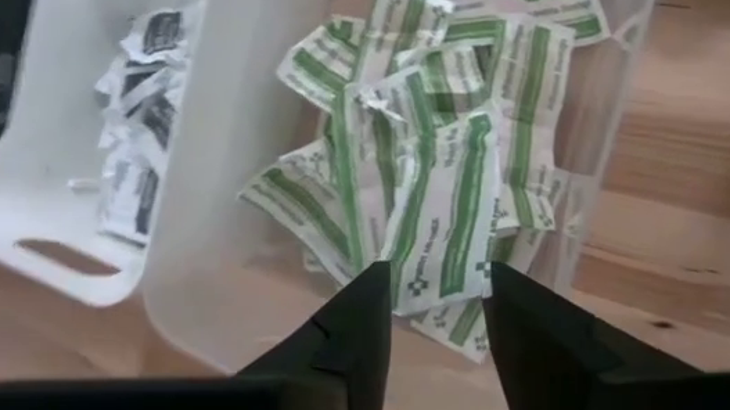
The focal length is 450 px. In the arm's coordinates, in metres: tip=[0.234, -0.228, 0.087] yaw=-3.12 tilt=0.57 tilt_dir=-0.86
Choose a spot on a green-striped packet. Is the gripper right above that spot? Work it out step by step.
Green-striped packet: pixel (443, 215)
Spot straight below the gripper: (506, 256)
Offset right in the picture ≈ -0.016 m
Offset up in the picture ≈ 0.016 m
Picture right, in the arm's axes = (cos(yaw), sin(yaw)) = (cos(-3.12), sin(-3.12)) = (-1.000, -0.022)
Picture up, in the arm's axes = (-sin(yaw), cos(yaw)) = (0.022, -1.000)
Move = offset right * picture right + offset up * picture up = -0.016 * (-1.000, -0.022) + 0.016 * (0.022, -1.000) = (0.016, -0.016) m
New position = tip + move = (0.234, -0.228) + (0.016, -0.016) = (0.250, -0.244) m
Length of the move = sqrt(0.016^2 + (-0.016)^2) = 0.023 m
Lined up (within 0.02 m)? 0.023 >= 0.02, so no
